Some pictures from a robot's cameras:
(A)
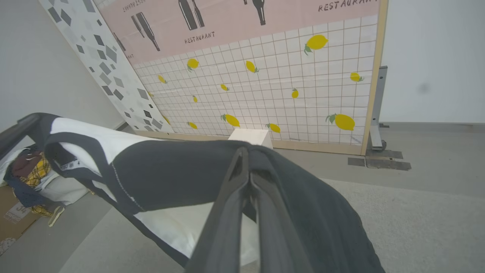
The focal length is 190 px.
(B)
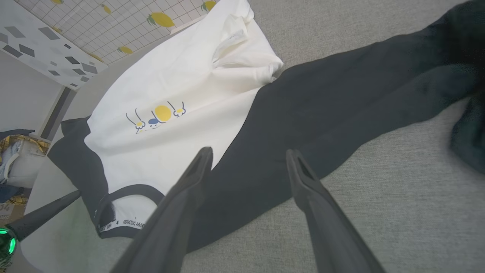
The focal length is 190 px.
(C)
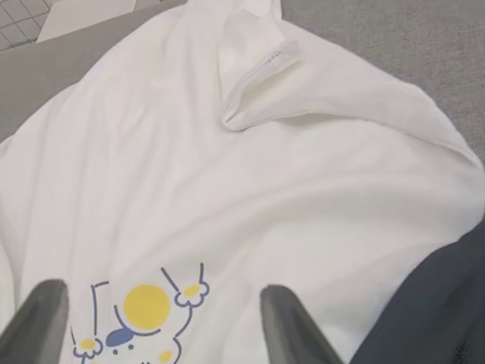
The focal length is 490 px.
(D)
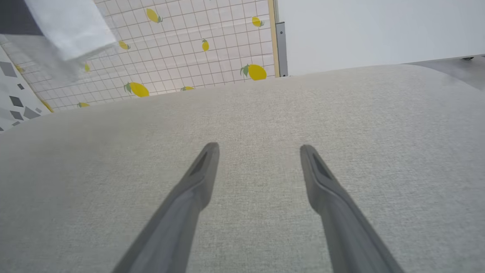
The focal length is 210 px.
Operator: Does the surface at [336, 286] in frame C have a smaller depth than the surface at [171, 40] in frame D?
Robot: Yes.
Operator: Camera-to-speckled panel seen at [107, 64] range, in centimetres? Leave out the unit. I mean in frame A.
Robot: 119.4
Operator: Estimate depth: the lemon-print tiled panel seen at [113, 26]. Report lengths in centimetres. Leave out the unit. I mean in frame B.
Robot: 89.2
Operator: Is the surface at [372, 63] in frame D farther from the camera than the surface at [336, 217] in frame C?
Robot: Yes.
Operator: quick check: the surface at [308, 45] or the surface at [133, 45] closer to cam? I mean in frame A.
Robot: surface at [308, 45]
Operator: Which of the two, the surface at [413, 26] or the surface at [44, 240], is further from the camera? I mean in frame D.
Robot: surface at [413, 26]
